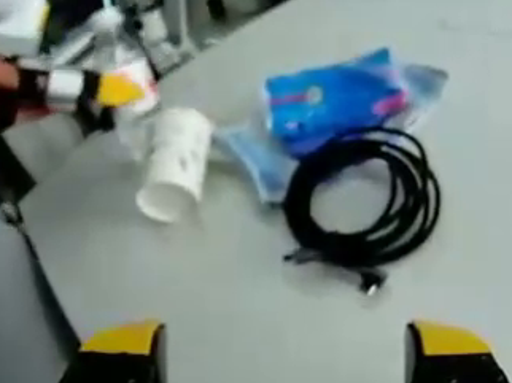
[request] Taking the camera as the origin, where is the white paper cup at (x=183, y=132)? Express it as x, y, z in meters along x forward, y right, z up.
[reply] (0.275, -0.075, 0.037)
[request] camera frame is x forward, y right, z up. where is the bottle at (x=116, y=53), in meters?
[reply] (0.295, -0.155, 0.123)
